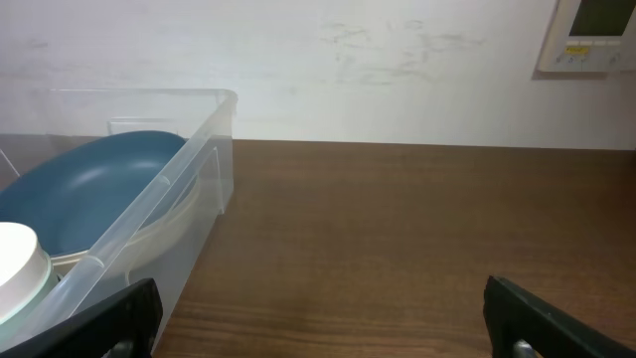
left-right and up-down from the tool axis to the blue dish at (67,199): Left 29 cm and down 11 cm
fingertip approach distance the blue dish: 26 cm
